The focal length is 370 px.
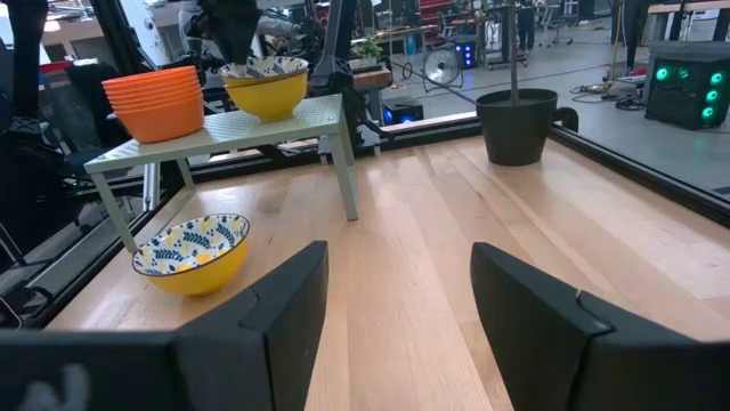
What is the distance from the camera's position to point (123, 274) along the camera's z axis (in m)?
0.517

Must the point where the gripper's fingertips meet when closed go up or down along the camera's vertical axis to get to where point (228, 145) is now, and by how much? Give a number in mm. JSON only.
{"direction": "up", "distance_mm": 98}

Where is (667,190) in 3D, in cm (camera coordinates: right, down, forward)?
(39.9, -2.0, 47.9)

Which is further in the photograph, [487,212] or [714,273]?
[487,212]

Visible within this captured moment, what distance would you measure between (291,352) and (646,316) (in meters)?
0.359

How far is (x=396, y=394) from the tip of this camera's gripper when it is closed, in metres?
0.218

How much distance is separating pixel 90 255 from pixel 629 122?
345.6 centimetres

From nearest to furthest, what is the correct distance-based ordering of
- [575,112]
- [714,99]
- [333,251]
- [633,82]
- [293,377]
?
[293,377], [333,251], [575,112], [714,99], [633,82]

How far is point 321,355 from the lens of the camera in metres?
0.330

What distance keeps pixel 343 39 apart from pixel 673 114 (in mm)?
3139

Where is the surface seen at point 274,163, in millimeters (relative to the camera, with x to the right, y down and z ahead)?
(-210, -95, 845)

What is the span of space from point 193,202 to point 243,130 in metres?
0.290

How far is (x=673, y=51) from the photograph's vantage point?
2637mm

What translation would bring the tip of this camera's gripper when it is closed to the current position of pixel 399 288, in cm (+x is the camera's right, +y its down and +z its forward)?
(2.6, 7.1, 28.9)

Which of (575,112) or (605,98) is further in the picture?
(605,98)

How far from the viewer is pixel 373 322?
35.8 cm

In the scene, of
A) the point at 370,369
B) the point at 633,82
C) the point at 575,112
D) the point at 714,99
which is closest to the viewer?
the point at 370,369

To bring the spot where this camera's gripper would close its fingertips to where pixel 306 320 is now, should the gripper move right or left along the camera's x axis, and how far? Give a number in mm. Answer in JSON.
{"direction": "left", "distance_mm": 23}

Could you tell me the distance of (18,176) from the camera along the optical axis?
87.6cm

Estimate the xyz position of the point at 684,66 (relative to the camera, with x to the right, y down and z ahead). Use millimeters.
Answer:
(2270, -984, 2581)

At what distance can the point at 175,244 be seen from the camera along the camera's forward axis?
47.2 centimetres

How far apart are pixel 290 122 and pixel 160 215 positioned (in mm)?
375

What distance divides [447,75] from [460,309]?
151.60 inches

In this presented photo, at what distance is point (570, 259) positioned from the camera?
0.398 metres

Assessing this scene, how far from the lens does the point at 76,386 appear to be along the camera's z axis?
0.111 ft

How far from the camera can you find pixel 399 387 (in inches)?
11.42

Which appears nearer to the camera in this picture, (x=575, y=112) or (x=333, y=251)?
(x=333, y=251)
